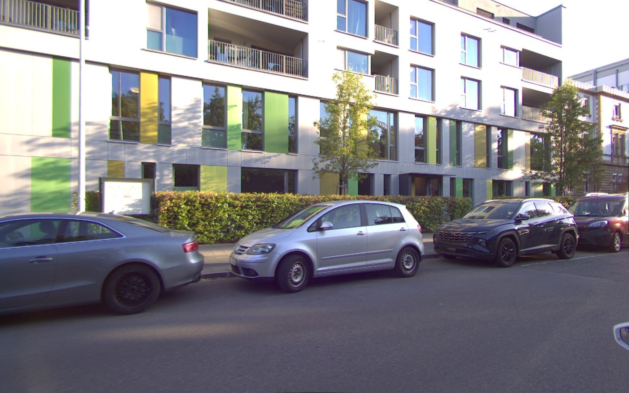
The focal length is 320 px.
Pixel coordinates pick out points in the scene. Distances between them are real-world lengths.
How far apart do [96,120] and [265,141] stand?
274 inches

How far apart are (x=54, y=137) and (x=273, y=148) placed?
28.6 feet

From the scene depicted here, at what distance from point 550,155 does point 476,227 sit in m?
19.8

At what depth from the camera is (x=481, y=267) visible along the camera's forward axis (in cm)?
749

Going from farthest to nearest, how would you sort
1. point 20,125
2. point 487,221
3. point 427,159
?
point 427,159 > point 20,125 > point 487,221

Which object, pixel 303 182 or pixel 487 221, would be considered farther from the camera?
pixel 303 182

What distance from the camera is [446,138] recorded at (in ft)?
70.0

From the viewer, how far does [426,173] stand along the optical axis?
2066 cm

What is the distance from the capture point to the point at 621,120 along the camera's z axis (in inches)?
1354

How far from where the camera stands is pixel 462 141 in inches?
867

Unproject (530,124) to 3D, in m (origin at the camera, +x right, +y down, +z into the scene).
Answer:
(16.72, -5.59, 25.25)

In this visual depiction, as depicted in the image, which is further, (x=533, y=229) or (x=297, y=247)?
(x=533, y=229)

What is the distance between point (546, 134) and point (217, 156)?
21127 millimetres

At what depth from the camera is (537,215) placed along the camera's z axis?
27.9 ft

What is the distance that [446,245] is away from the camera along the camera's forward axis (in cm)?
818

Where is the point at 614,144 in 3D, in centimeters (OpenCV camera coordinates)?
(3083, -542, 3345)

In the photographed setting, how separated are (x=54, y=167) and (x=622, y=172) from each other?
137 ft

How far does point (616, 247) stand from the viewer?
34.3ft

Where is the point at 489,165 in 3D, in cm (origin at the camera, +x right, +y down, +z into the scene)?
(1243, -232, 2328)

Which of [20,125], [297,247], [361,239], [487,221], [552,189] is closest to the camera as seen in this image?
[297,247]

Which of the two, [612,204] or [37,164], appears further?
[37,164]

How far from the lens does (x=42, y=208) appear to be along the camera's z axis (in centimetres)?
1214

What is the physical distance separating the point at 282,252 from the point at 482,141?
2190 centimetres
